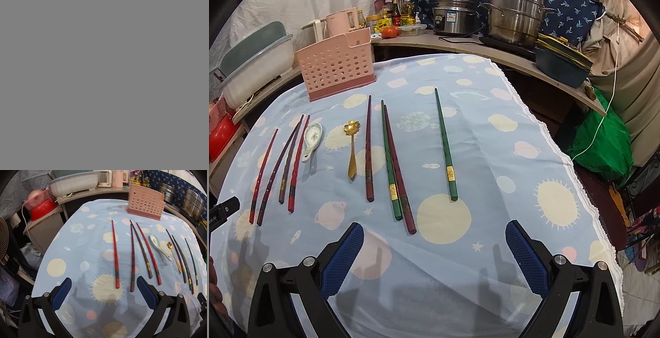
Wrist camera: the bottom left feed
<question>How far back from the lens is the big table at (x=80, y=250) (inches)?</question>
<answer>8.3 in.</answer>
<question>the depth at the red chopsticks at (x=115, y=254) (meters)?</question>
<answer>0.200 m.</answer>
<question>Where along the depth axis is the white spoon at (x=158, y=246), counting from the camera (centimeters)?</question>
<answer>20.7 cm.</answer>
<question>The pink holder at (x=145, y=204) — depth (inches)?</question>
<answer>10.9 in.</answer>
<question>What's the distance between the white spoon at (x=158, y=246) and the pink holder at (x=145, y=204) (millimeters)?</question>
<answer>212 mm.</answer>
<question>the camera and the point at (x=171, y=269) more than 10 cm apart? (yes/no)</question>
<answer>Yes.</answer>
